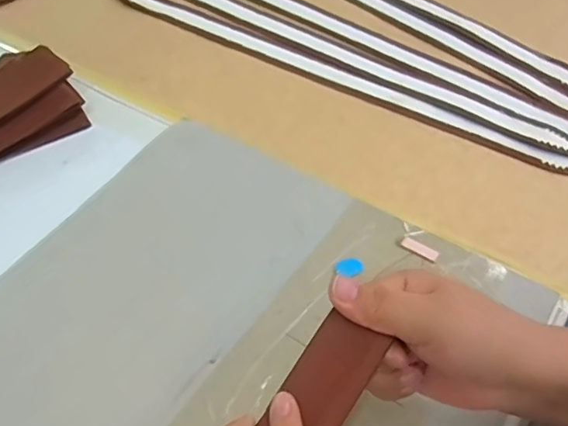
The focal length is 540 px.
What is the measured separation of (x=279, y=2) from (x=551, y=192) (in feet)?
1.258

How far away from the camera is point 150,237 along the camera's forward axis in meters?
0.433

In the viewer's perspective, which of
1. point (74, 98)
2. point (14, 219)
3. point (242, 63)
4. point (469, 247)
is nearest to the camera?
point (469, 247)

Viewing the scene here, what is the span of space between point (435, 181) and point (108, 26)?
41.2 centimetres

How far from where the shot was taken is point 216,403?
34.9 centimetres

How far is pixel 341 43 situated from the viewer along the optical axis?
0.598 m

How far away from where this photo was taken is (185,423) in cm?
33.8

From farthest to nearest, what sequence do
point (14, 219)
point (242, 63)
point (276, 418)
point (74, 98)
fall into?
point (242, 63)
point (74, 98)
point (14, 219)
point (276, 418)

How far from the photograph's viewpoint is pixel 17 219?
48.3 cm

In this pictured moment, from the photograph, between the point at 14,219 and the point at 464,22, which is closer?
the point at 14,219

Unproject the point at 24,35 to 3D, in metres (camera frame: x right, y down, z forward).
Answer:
(-0.292, -0.200, 0.640)

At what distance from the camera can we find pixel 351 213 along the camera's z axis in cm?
44.9

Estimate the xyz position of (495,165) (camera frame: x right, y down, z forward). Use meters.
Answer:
(0.189, -0.042, 0.476)

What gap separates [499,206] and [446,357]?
221 millimetres

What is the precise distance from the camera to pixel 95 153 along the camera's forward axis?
515 mm

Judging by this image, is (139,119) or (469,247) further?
(139,119)

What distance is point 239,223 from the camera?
43.9 cm

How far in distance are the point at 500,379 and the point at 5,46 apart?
2.009 ft

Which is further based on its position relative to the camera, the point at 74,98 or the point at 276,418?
the point at 74,98

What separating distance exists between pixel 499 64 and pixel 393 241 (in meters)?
0.263

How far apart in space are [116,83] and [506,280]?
419mm

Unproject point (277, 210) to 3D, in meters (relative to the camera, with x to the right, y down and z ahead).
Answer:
(-0.005, -0.002, 0.446)

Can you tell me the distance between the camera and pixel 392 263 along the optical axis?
41.4cm
